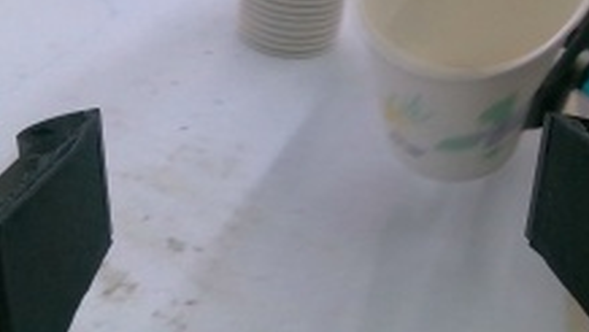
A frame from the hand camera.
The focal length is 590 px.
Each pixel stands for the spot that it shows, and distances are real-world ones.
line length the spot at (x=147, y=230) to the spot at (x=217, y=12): 22.1 centimetres
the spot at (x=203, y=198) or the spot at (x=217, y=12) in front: the spot at (x=203, y=198)
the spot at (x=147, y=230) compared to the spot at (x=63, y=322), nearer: the spot at (x=63, y=322)
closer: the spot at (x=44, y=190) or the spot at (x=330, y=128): the spot at (x=44, y=190)
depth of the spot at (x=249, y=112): 33.5 centimetres
